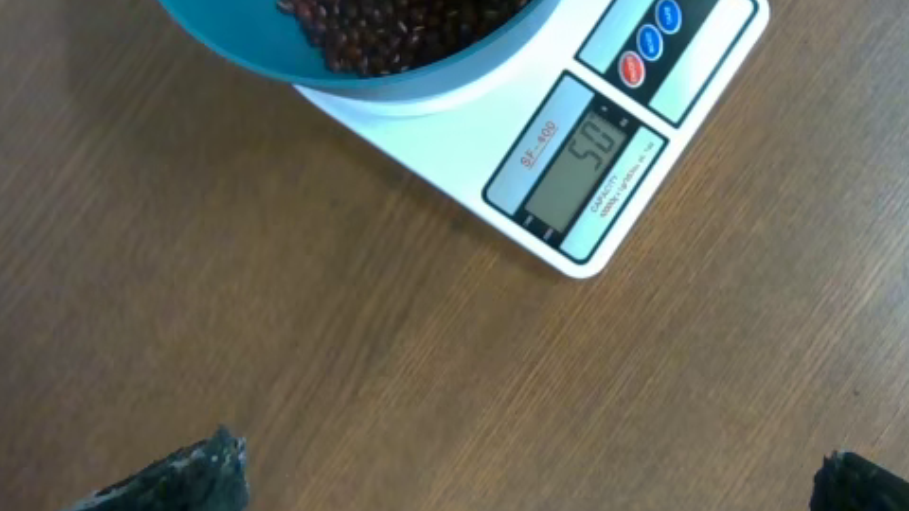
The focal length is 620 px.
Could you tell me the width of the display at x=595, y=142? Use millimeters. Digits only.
20

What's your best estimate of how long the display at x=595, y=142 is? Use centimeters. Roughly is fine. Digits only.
5

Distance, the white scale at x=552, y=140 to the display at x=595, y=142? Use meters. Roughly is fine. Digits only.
0.02

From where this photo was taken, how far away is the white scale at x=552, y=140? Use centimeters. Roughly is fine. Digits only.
27

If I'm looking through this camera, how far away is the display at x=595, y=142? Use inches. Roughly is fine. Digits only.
11

